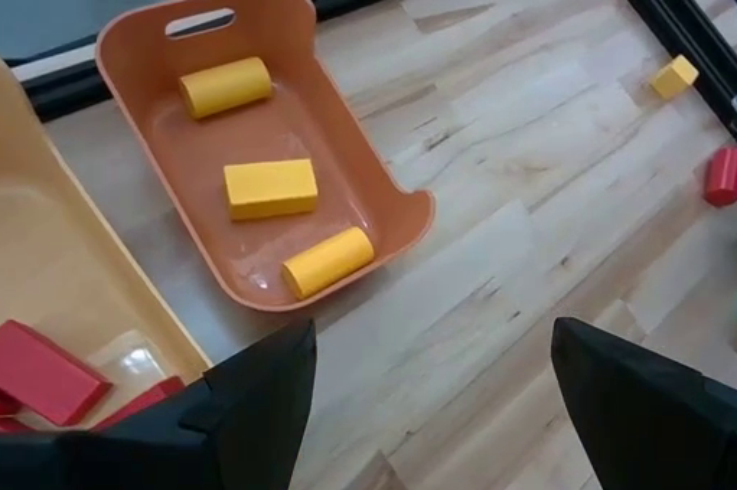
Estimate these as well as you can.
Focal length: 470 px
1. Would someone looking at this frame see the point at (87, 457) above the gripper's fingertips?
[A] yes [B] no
B
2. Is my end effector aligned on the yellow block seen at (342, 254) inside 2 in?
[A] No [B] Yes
A
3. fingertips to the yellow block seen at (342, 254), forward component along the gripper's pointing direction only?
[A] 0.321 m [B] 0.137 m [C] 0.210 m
C
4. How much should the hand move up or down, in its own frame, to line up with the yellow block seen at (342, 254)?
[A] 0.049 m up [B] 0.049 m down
B
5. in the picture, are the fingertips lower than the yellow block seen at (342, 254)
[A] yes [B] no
A
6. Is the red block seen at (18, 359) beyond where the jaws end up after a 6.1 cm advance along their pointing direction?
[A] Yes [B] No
A
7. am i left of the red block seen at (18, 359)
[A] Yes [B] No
B
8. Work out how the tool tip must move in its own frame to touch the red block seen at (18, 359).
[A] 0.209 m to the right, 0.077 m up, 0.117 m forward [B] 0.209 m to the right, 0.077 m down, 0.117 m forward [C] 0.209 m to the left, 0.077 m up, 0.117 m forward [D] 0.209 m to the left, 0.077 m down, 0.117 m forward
D
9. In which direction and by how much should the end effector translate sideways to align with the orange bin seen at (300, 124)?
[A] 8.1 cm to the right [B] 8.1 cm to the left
B
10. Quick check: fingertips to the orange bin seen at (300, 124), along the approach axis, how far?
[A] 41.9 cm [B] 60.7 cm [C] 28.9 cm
C
